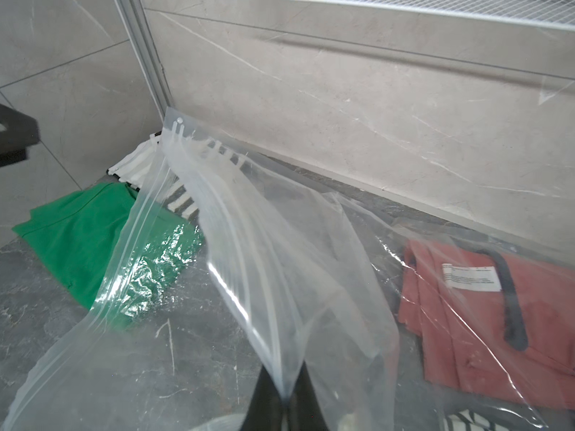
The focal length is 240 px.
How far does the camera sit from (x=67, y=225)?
0.433 metres

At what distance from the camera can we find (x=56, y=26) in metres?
0.444

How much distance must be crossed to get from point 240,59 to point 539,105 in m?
0.478

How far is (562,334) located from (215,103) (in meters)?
0.719

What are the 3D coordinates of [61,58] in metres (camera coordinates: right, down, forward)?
(-0.429, -0.280, 0.465)

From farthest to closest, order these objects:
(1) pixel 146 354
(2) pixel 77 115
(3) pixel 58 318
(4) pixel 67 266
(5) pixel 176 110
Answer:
(5) pixel 176 110, (2) pixel 77 115, (4) pixel 67 266, (3) pixel 58 318, (1) pixel 146 354

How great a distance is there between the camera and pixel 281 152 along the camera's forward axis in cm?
58.4

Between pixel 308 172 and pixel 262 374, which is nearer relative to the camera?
pixel 262 374

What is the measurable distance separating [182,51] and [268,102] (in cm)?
22.8

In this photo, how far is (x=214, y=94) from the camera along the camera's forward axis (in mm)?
573

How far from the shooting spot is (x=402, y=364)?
0.993 ft

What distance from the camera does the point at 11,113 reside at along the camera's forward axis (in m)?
0.144

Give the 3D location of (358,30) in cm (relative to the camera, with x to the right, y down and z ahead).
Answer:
(10.5, -25.5, 35.6)

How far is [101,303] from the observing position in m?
0.352

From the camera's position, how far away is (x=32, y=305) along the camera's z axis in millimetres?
352

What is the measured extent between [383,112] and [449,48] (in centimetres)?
11.4

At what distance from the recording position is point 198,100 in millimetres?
615

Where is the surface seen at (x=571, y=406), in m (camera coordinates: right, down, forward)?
(0.329, 0.206, 0.275)

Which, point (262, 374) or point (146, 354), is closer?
point (262, 374)

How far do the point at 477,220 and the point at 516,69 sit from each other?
244 millimetres

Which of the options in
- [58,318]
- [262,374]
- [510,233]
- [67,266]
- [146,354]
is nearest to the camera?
[262,374]

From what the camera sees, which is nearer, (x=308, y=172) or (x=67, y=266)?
(x=67, y=266)

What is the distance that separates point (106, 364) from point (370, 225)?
42.8cm
